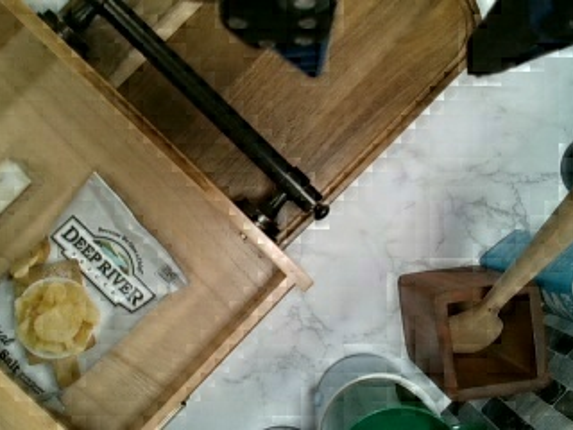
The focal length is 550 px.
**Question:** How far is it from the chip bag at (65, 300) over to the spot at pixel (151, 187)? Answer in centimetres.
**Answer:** Approximately 12.6 cm.

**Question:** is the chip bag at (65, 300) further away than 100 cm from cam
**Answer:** No

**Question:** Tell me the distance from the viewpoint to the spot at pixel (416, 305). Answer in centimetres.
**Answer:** I'd say 51.3 cm.

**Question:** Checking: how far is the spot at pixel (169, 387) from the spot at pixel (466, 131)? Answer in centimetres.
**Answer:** I'd say 38.6 cm.

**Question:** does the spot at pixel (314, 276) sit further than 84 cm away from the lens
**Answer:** No

